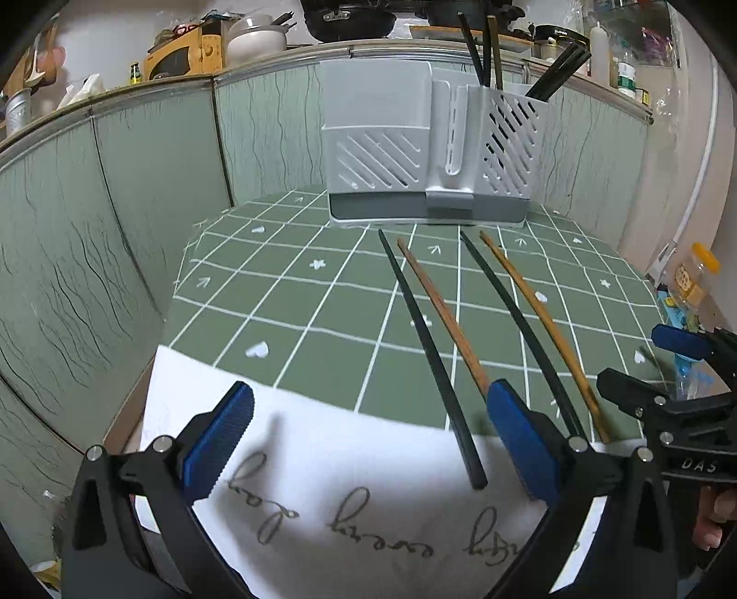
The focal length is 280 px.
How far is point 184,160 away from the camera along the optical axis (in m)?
0.603

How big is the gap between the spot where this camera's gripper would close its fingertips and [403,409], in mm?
30

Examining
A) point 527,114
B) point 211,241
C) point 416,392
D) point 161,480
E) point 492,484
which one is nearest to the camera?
point 161,480

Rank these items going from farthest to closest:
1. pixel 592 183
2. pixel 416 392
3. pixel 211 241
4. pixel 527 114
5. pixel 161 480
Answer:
pixel 592 183
pixel 211 241
pixel 527 114
pixel 416 392
pixel 161 480

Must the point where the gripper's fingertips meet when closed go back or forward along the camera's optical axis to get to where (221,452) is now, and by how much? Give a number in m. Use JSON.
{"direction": "back", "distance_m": 0.052}

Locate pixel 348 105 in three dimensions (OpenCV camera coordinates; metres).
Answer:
(-0.021, -0.200, 0.229)

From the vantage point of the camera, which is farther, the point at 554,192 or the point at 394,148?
the point at 554,192

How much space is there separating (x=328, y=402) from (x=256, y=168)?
2.837 ft

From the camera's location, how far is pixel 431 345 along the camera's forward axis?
174 millimetres

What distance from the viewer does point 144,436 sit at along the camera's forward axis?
0.127 m

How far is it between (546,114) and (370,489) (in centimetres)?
35.9

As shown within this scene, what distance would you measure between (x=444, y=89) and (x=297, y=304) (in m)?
0.240

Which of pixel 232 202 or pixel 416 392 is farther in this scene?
pixel 232 202

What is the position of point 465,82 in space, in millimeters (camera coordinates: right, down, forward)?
(118, -272, 247)

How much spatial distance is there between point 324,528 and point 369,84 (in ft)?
1.106

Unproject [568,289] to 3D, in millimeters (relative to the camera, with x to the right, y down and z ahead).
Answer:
(186, -17, 216)

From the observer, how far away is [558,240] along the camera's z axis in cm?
29.1

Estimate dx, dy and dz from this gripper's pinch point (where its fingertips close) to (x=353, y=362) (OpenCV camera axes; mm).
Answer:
(-9, -2, 37)

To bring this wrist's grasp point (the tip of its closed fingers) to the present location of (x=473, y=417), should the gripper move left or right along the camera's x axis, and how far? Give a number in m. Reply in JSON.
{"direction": "right", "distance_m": 0.057}

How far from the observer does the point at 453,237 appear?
28.2cm

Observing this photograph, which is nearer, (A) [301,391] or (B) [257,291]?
(A) [301,391]

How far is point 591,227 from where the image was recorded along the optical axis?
0.646 m

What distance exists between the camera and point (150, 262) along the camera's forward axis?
1.879 ft

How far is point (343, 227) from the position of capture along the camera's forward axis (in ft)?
0.978

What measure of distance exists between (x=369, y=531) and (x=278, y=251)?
0.800ft

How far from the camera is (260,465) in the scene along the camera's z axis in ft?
0.384

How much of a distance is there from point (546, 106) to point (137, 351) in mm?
925
